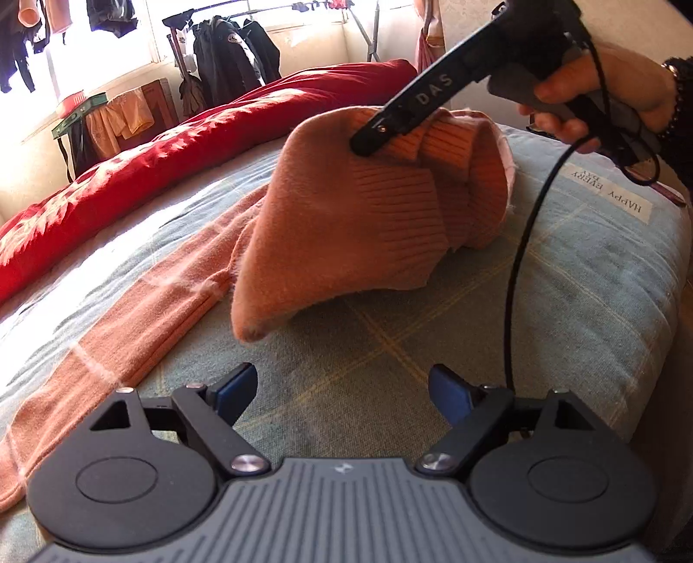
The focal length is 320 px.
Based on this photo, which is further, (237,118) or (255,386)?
(237,118)

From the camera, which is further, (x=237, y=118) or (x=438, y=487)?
(x=237, y=118)

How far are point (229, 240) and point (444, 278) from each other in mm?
221

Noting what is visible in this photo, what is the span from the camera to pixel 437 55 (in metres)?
1.561

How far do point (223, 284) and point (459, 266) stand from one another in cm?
20.2

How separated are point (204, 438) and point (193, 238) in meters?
0.342

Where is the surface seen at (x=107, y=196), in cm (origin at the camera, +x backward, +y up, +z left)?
(-52.1, 20.1, 49.5)

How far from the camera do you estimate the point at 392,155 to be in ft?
0.597

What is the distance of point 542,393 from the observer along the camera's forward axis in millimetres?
158

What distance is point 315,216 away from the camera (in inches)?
6.77

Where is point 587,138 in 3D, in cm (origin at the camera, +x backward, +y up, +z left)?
(-15.4, 10.6, -16.8)

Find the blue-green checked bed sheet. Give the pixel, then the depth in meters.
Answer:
[433,347], 0.198 meters

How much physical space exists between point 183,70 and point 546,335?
2134mm

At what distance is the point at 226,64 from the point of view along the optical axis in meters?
1.193

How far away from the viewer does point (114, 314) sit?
0.276 meters

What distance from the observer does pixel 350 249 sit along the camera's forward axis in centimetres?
17.3

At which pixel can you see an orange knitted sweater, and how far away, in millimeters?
[347,225], 174 millimeters

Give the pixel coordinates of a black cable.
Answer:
[518,260]

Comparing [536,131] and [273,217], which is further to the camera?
[536,131]

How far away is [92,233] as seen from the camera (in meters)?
0.525
